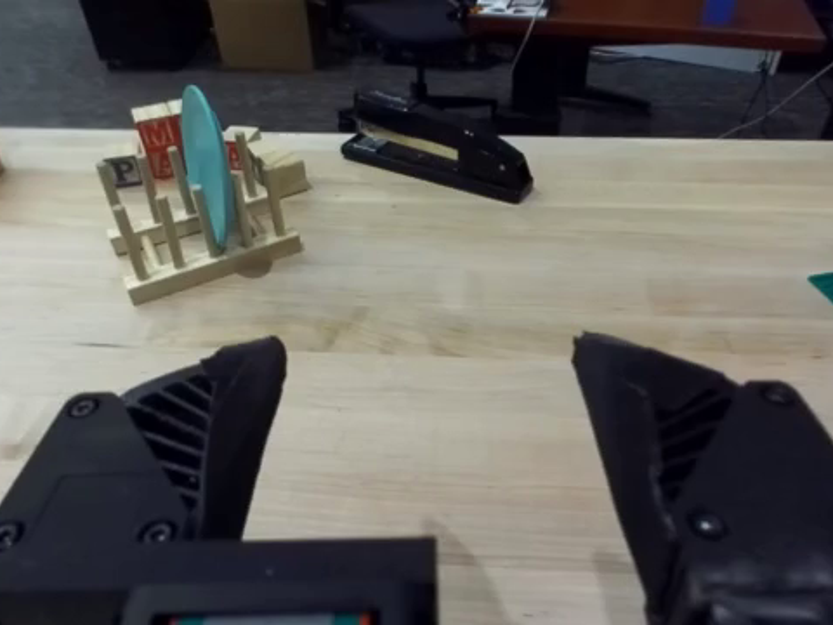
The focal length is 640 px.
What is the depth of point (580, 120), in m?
2.578
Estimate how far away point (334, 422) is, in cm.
36.2
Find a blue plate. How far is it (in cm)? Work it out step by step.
Position in the image: (203, 144)
Edge pixels: (197, 88), (220, 249)
Size in pixels = √((220 − 197)² + (249 − 88)²) = 163 px
True size ≈ 10.9 cm
Depth = focal length × true size ÷ size in pixels = 640 × 10.9 ÷ 163 = 42.8 cm
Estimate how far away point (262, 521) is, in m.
0.315
